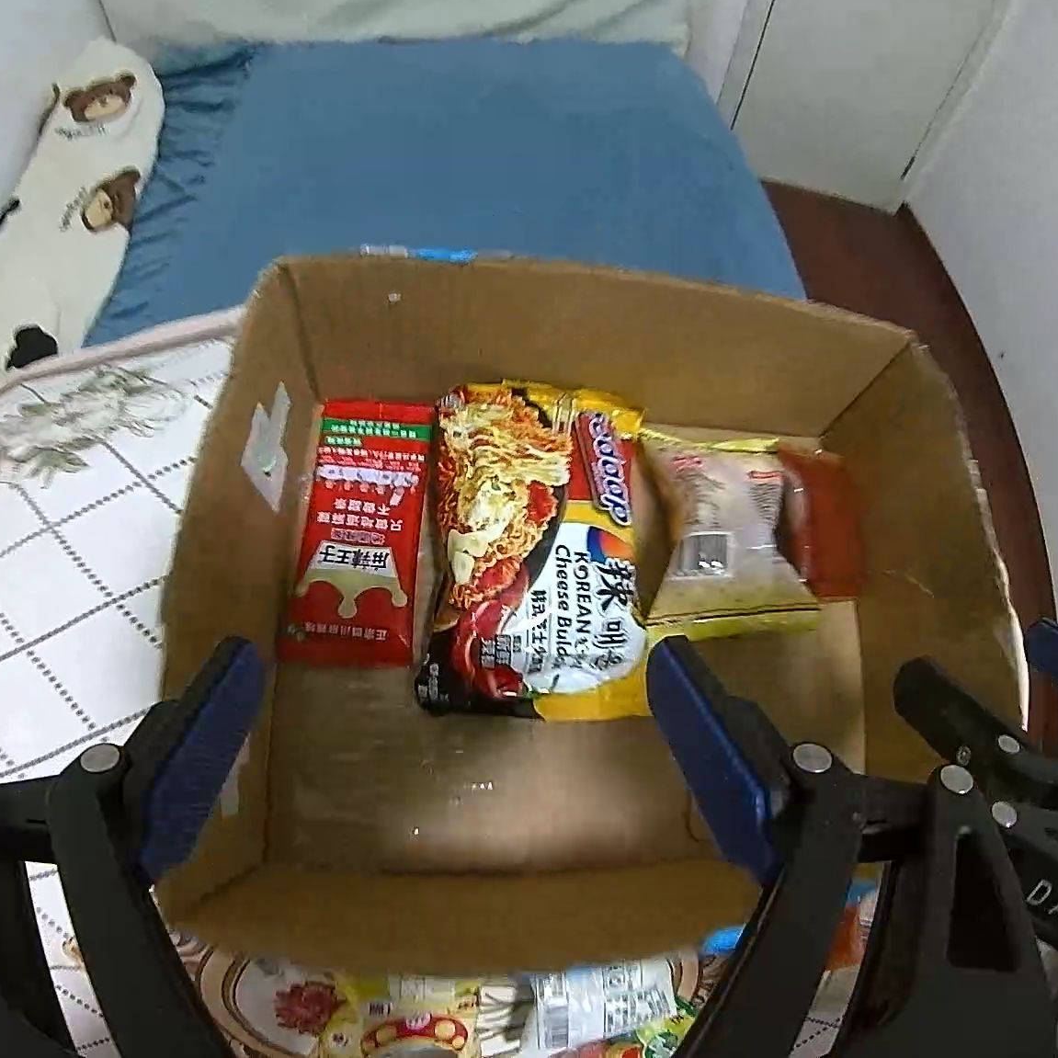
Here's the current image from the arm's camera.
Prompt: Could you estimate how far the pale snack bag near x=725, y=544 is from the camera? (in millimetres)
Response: Looks like 231 millimetres.

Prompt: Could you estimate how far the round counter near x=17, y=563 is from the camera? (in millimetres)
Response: Looks like 240 millimetres.

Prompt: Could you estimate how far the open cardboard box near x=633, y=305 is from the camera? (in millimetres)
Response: Looks like 233 millimetres.

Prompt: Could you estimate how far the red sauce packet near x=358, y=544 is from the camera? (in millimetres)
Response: Looks like 262 millimetres.

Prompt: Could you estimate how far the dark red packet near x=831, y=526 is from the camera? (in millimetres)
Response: Looks like 265 millimetres.

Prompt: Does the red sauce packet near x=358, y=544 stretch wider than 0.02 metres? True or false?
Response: true

